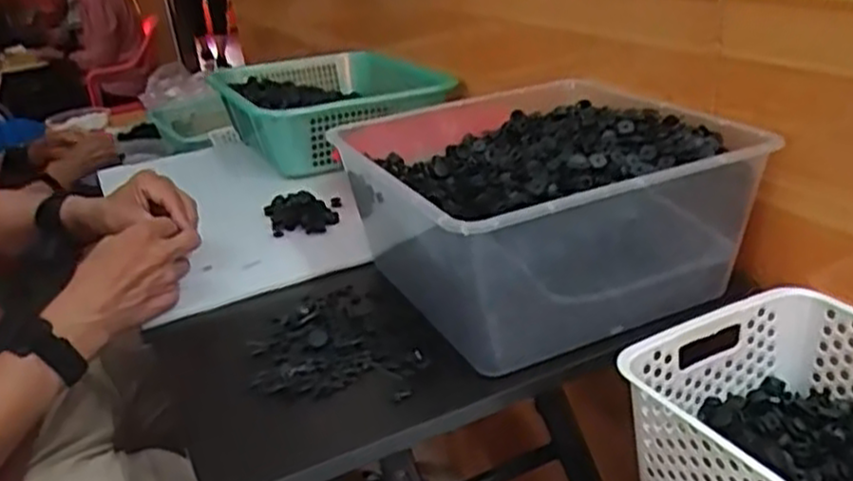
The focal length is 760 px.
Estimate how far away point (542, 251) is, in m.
0.634
